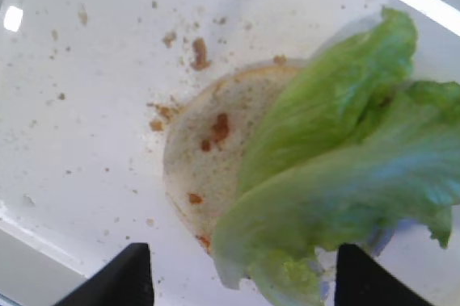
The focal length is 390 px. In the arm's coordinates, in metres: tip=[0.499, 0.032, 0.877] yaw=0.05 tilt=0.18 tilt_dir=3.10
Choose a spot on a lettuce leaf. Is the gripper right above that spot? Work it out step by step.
Lettuce leaf: at (317, 112)
Going straight down, the gripper lands at: (255, 235)
Error right in the image ≈ 0.019 m
Error up in the image ≈ 0.046 m
Image right, in the arm's axes = (cos(yaw), sin(yaw)) = (cos(0.05), sin(0.05)) = (0.999, 0.050)
Image up, in the arm's axes = (-sin(yaw), cos(yaw)) = (-0.050, 0.999)
Move = error right · image right + error up · image up = 0.019 · (0.999, 0.050) + 0.046 · (-0.050, 0.999) = (0.017, 0.047) m
New position = tip + move = (0.499, 0.032) + (0.017, 0.047) = (0.516, 0.079) m
Length of the move = √(0.017² + 0.047²) = 0.050 m
Lined up (within 0.02 m)? 0.050 ≥ 0.02, so no
